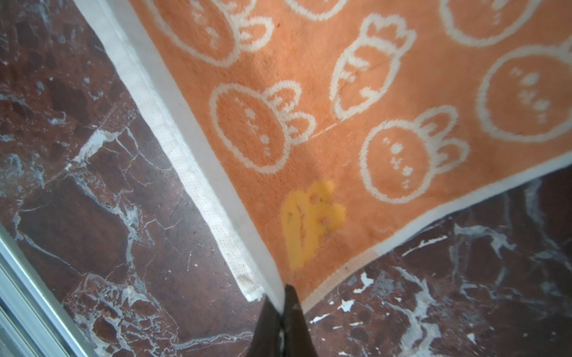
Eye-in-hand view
Looking at this photo, what's the depth of the point at 471,345 (centimeters)? A rough figure will do. Don't use digits.
Fifteen centimetres.
How much more remote from the camera is the point at 43,301 than the point at 484,334 (centimeters)? A rough figure will do. Don't use digits.
Three centimetres.
distance from camera to the point at 162,317 (centimeters)? A rough figure will do. Don't use digits.
Seventeen centimetres.
Distance of the point at 331,343 from camera < 10 centimetres?
No.
What is the Euclidean distance between the point at 247,333 and the point at 162,317 (centimeters)? A rough figure will do. Don't use digits.
Seven centimetres.
At what distance from the camera does the point at 144,257 appear (centimeters)? A rough figure will do. Don't use digits.
Sixteen centimetres.
